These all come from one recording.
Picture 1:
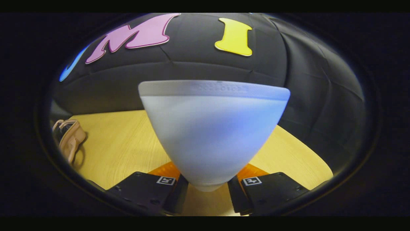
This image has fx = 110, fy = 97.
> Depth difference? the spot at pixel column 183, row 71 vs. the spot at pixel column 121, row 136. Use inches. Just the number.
4.8
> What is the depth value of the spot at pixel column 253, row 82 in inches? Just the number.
16.7
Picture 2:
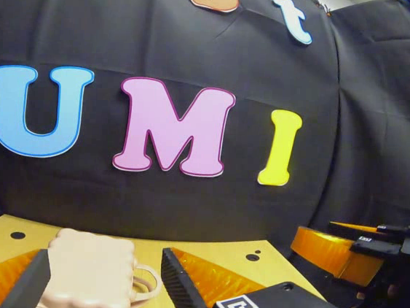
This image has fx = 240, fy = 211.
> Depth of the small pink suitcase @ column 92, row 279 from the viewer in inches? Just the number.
13.8
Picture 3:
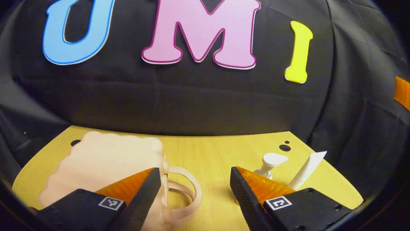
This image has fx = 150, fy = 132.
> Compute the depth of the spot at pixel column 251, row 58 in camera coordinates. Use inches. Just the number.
16.7
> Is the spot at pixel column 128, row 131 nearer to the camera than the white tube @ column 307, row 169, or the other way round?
white tube @ column 307, row 169
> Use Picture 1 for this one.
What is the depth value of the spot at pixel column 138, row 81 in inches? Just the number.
11.4
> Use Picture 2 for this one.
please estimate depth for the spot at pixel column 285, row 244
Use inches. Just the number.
38.8
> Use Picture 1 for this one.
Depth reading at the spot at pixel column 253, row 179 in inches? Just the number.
2.7
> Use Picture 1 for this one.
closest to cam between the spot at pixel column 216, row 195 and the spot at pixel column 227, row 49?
spot at pixel column 216, row 195
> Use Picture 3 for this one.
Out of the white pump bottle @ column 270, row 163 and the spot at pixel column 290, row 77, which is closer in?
white pump bottle @ column 270, row 163
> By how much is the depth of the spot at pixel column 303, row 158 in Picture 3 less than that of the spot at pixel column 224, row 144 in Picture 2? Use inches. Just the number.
10.5
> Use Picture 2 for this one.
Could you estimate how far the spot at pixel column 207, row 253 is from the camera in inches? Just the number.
30.9
